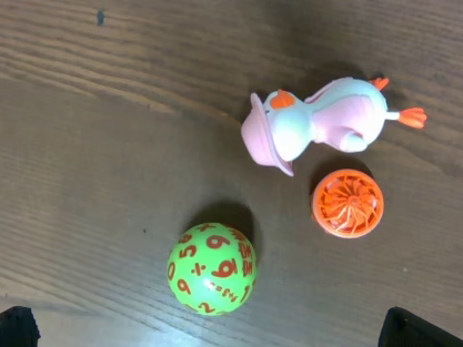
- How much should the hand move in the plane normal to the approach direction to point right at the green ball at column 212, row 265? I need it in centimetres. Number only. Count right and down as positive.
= [0.8, 7.0]
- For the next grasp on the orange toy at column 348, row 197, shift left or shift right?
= right
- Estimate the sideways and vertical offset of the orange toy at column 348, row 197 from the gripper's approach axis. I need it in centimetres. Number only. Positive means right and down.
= [11.0, 4.5]
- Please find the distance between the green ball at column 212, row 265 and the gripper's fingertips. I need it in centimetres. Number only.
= 14.1
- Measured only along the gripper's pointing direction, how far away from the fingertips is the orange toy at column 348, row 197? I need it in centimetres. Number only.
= 17.2
